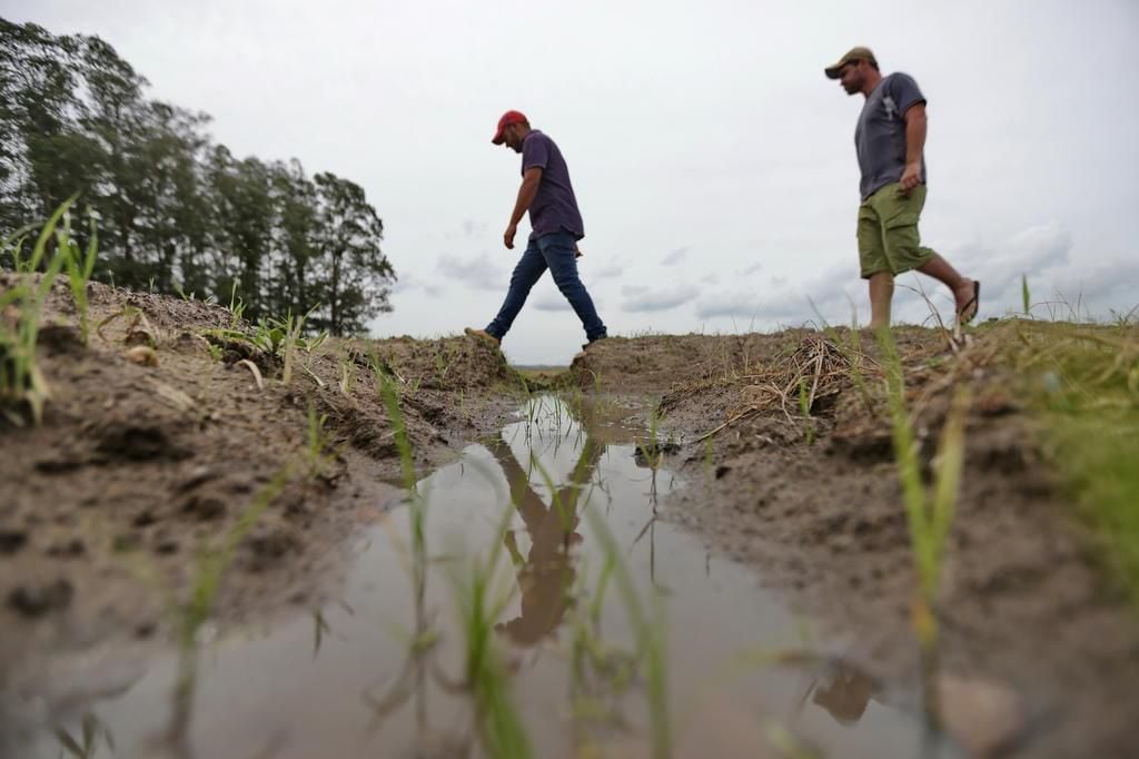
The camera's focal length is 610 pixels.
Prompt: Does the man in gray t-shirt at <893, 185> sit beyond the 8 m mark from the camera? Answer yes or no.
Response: no

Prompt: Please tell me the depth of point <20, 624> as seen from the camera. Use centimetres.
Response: The camera sees point <20, 624> at a depth of 80.3 cm.

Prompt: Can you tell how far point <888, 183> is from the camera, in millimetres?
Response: Point <888, 183> lies at roughly 3687 mm from the camera.

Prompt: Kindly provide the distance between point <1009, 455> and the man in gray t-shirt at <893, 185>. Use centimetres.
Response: Measured point to point, point <1009, 455> and the man in gray t-shirt at <893, 185> are 318.7 cm apart.

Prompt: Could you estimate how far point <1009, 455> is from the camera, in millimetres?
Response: The estimated depth of point <1009, 455> from the camera is 981 mm.

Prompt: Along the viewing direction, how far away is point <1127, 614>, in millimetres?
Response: The z-distance from the camera to point <1127, 614> is 721 mm.

